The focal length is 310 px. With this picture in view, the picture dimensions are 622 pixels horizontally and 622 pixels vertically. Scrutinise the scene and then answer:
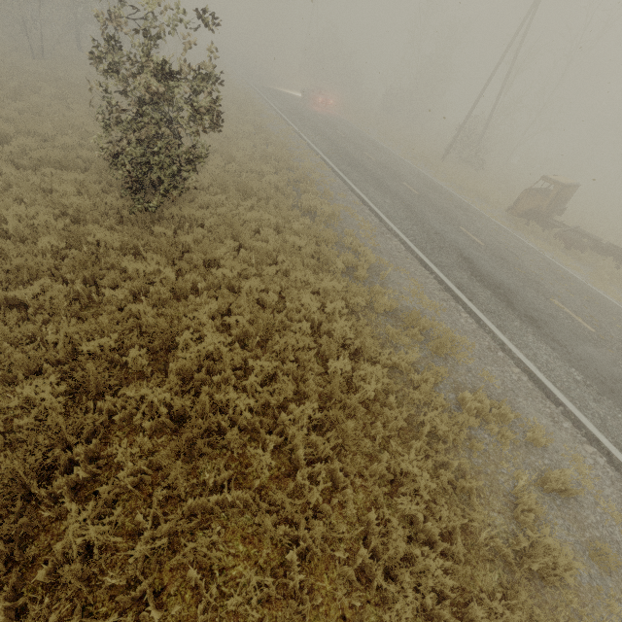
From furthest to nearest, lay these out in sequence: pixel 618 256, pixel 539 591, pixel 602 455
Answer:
pixel 618 256 > pixel 602 455 > pixel 539 591

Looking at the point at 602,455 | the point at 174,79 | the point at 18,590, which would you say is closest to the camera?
the point at 18,590

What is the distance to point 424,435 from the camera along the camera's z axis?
18.4 feet

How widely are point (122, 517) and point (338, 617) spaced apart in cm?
298

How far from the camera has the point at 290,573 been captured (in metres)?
3.99

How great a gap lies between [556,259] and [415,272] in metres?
8.81

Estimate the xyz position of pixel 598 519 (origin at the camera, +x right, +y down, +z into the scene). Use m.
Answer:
(4.88, 3.54, 5.29)

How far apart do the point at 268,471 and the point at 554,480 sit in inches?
193

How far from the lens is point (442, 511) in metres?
4.68

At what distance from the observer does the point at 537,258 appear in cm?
1333

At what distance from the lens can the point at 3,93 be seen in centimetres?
1312

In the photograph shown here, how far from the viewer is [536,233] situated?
53.0 ft

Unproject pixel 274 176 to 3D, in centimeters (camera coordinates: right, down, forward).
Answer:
(-148, -548, 1266)

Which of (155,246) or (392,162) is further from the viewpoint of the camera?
(392,162)

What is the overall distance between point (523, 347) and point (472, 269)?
3.63m

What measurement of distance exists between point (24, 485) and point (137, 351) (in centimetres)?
220

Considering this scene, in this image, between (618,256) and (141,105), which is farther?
(618,256)

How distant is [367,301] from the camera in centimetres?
841

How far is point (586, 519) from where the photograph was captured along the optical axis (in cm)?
524

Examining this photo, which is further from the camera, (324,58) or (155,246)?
(324,58)

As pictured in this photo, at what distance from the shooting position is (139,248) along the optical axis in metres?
8.03

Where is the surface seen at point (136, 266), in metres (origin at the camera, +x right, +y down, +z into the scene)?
(-3.83, -0.97, 6.83)
